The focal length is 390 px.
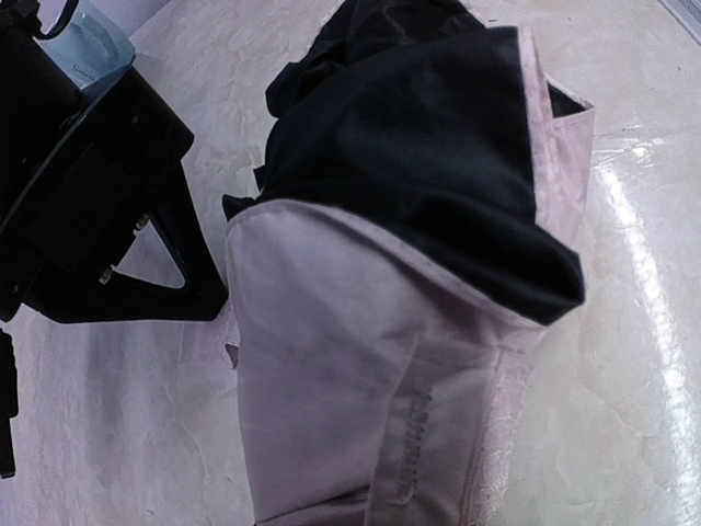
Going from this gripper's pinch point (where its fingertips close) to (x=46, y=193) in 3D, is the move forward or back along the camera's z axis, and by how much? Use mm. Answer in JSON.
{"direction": "back", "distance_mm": 27}

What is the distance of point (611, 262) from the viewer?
0.10m

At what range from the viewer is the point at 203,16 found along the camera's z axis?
0.30m

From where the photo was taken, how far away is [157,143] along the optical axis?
86mm

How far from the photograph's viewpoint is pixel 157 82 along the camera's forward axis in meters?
0.29

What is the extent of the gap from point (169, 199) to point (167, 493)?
0.14 m

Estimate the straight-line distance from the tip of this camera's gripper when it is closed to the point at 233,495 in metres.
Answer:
0.08

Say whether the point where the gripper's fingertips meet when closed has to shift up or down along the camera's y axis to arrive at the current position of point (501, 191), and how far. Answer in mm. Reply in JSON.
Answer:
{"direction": "up", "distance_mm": 69}

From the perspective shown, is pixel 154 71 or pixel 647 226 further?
pixel 154 71

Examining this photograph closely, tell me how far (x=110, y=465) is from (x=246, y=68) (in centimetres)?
25.9

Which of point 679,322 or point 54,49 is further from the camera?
point 54,49

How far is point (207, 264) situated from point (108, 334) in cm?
12.6

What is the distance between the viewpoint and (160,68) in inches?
11.82

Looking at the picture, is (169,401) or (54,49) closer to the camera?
(169,401)

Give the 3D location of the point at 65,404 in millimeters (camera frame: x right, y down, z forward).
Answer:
(-212, 104, 218)

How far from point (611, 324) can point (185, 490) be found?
0.600ft

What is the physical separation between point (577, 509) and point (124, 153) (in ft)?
0.51

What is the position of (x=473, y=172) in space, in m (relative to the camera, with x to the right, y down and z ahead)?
(0.031, -0.023, 0.095)

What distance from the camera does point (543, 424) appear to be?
0.315 feet

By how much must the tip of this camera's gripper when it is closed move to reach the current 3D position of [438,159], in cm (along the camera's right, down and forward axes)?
(2.2, -7.8, 0.4)

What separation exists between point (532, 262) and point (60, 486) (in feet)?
1.09

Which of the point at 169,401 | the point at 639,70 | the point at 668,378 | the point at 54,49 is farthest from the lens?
the point at 54,49

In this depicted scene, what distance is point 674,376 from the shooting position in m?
0.08

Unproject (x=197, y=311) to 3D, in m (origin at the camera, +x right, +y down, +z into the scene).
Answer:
(-0.062, 0.019, 0.146)

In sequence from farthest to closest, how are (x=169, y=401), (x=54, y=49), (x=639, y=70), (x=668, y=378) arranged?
(x=54, y=49) > (x=169, y=401) > (x=639, y=70) > (x=668, y=378)

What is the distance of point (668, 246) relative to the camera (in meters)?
0.09

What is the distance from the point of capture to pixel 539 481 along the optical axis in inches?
3.59
